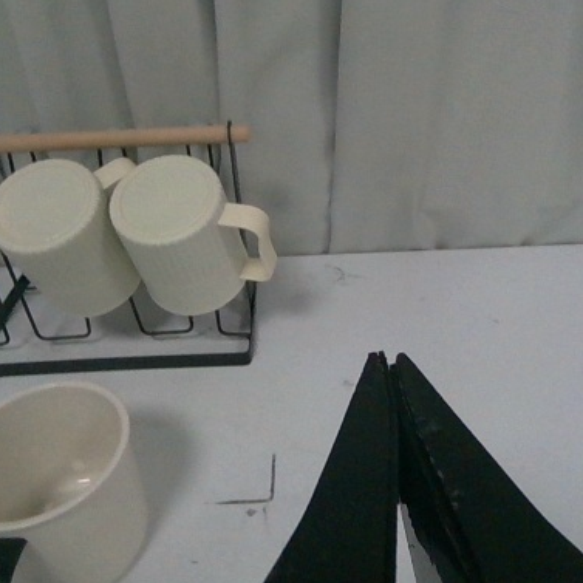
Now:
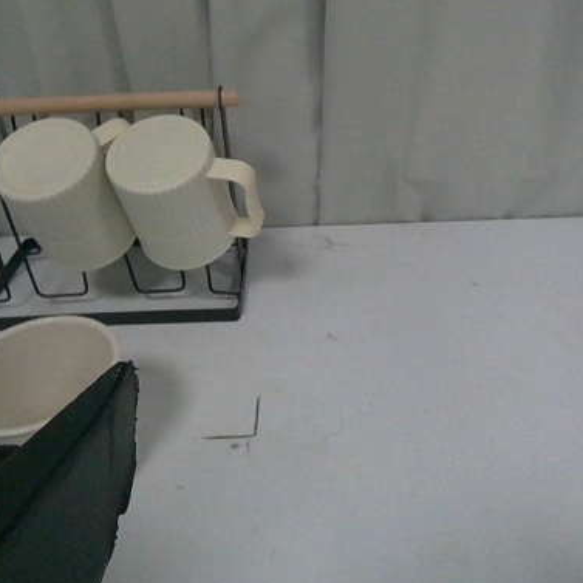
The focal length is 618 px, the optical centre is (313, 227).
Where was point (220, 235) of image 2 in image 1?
[230, 280]
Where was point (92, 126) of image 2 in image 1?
[93, 166]
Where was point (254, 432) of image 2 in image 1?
[270, 495]
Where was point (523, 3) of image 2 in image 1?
[549, 29]
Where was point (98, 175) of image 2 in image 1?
[101, 222]
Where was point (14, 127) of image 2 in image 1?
[11, 166]
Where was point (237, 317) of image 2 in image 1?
[248, 361]
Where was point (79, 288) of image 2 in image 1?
[81, 330]
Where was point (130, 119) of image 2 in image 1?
[134, 158]
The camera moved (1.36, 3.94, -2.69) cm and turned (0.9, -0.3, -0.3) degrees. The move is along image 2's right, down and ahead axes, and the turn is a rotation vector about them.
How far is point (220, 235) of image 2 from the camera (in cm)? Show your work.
Match in image 1: (230, 280)
Lens distortion: small
With the camera's turn undone = (230, 280) rotated by (-0.9, 0.3, 0.3) degrees = (233, 289)
Shift in y = 289 − 235 = 54 px
Pixels from centre = 289 − 227 = 62 px
Depth = (focal length × move down − pixels from centre × move ahead) / shift = (618 × 3.94 − 62 × (-2.69)) / 54 = (2434.92 − (-166.78)) / 54 = 2601.7 / 54 = 48.2 cm
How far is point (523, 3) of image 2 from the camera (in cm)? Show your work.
Match in image 1: (549, 29)
Lens distortion: small
With the camera's turn undone = (549, 29) rotated by (-0.9, 0.3, 0.3) degrees = (553, 41)
Shift in y = 41 − 3 = 38 px
Pixels from centre = 41 − 227 = -186 px
Depth = (focal length × move down − pixels from centre × move ahead) / shift = (618 × 3.94 − (-186) × (-2.69)) / 38 = (2434.92 − 500.34) / 38 = 1934.58 / 38 = 50.9 cm
